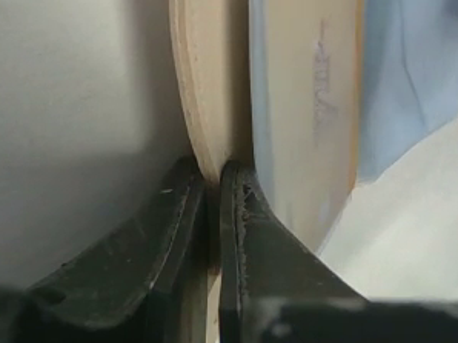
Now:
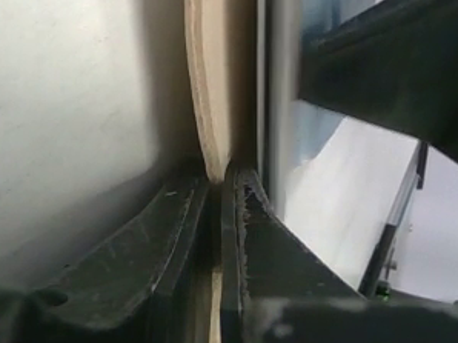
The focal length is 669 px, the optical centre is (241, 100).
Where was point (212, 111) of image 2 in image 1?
[201, 107]
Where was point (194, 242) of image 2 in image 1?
on the gripper
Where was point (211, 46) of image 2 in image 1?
[197, 46]
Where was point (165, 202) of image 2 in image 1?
on the gripper
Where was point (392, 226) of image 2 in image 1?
out of view
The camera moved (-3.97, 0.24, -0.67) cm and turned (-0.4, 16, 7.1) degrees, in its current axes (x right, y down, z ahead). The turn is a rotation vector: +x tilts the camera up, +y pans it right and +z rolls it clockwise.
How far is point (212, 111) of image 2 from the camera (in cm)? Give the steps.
In image 1: (201, 107)
Lens distortion: small
Corrected for the turn = (201, 107) rotated by (0.4, -16, -7.1) degrees = (7, 120)
Parallax in x = 7 − 212 = -205 px
Pixels from centre = 7 − 241 = -234 px
Depth = (focal length × move right − pixels from centre × move ahead) / parallax = (669 × (-3.97) − (-234) × (-0.67)) / (-205) = (-2655.93 − 156.78) / (-205) = -2812.71 / (-205) = 13.7 cm
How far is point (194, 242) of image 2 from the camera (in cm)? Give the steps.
In image 1: it moves with the camera, so can't triangulate
Depth by eye ≈ 10.1 cm
